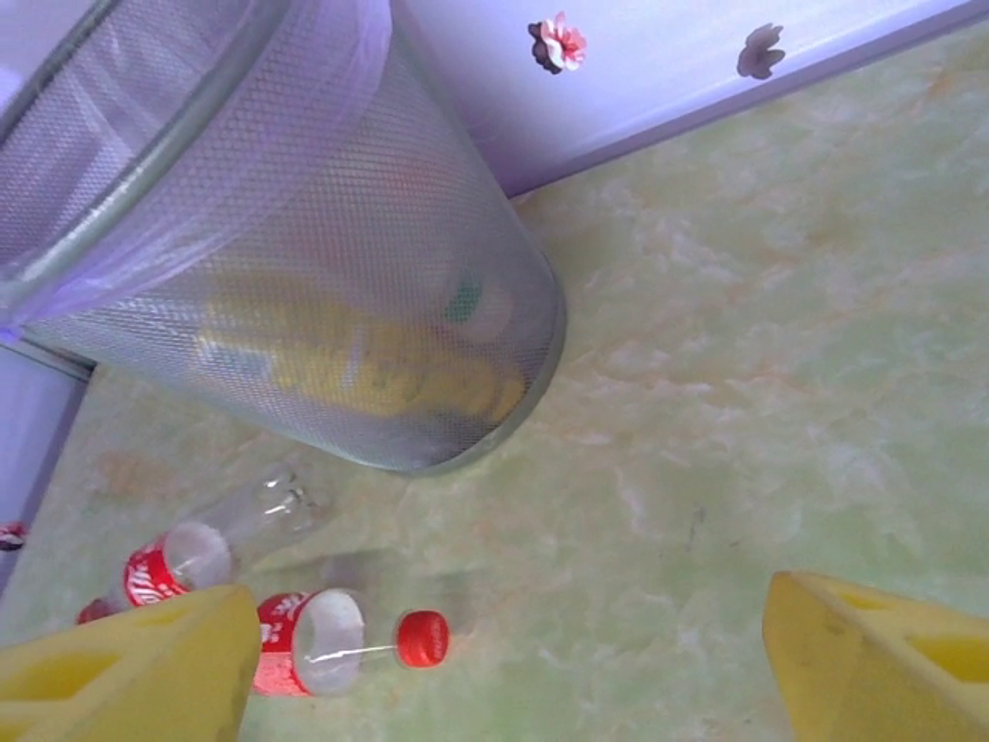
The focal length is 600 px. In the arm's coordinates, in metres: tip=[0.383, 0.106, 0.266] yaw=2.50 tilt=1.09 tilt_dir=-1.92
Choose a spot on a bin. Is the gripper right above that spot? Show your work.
Bin: pixel (309, 263)
Going straight down, the gripper lands at: (773, 704)
Offset right in the picture ≈ -0.110 m
Offset up in the picture ≈ 0.154 m
Picture right, in the arm's axes = (cos(yaw), sin(yaw)) = (cos(2.50), sin(2.50)) = (-0.801, 0.598)
Picture up, in the arm's axes = (-sin(yaw), cos(yaw)) = (-0.598, -0.801)
Move = offset right · picture right + offset up · picture up = -0.110 · (-0.801, 0.598) + 0.154 · (-0.598, -0.801) = (-0.004, -0.189) m
Target = tip + move = (0.383, 0.106) + (-0.004, -0.189) = (0.379, -0.083) m
Distance to move = √((-0.004)² + (-0.189)²) = 0.189 m
Lined up (within 0.02 m)? 0.189 ≥ 0.02, so no
